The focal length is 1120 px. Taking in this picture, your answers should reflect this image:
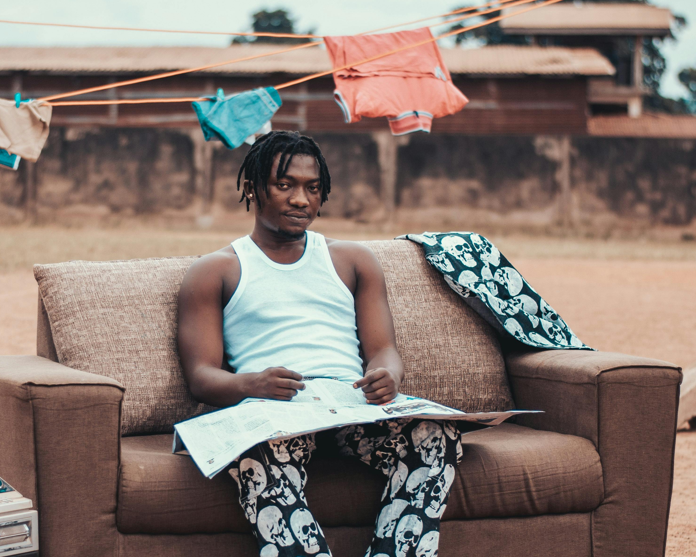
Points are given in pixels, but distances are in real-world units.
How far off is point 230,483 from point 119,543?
12.8 inches

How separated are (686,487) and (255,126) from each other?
9.23 feet

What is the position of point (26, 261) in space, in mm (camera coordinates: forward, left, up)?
(14421, 4193, 223)

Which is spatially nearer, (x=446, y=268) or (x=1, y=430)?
(x=1, y=430)

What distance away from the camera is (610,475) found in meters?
3.22

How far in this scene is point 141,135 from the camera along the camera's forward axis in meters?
20.4

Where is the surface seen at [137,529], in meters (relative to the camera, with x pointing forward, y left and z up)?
(2.85, 0.55, -0.65)

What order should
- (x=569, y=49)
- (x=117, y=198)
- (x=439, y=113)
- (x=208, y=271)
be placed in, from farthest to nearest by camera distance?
(x=569, y=49) > (x=117, y=198) > (x=439, y=113) > (x=208, y=271)

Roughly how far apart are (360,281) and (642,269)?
40.5 feet

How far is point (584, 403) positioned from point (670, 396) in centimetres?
24

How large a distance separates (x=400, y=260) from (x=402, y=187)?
55.3 feet

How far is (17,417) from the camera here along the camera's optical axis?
2815mm

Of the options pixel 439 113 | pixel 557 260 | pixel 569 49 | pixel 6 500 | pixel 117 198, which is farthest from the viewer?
pixel 569 49

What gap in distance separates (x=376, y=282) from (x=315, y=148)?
448 mm

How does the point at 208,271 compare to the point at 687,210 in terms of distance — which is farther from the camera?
the point at 687,210

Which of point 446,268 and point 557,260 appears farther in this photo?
point 557,260

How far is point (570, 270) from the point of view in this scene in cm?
1463

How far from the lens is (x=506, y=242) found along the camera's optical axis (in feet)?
62.0

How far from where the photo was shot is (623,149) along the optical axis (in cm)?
2065

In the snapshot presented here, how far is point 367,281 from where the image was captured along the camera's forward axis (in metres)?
3.42

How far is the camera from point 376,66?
6.30 meters

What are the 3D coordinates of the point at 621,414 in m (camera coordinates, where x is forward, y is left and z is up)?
(3.23, -0.78, -0.39)

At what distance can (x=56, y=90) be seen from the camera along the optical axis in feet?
78.6
